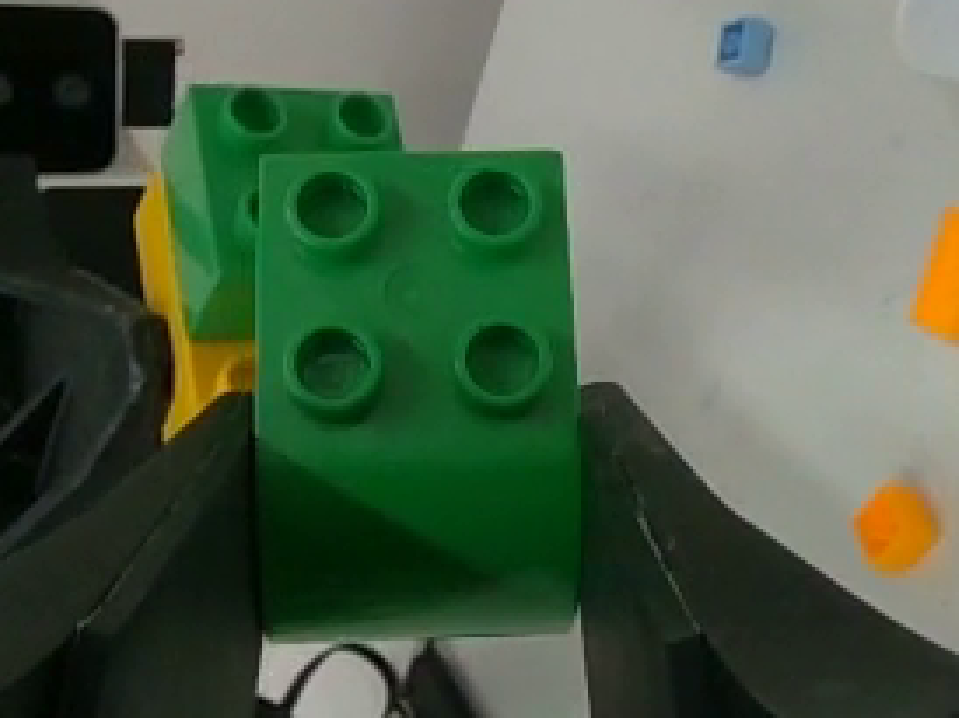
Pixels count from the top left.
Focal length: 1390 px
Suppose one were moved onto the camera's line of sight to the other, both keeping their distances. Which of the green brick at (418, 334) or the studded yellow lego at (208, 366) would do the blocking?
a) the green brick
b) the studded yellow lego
a
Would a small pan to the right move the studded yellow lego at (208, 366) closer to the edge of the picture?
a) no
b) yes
b
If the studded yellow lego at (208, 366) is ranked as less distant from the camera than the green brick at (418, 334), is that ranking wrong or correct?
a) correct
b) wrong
b
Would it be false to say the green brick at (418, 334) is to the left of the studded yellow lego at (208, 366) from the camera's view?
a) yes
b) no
a
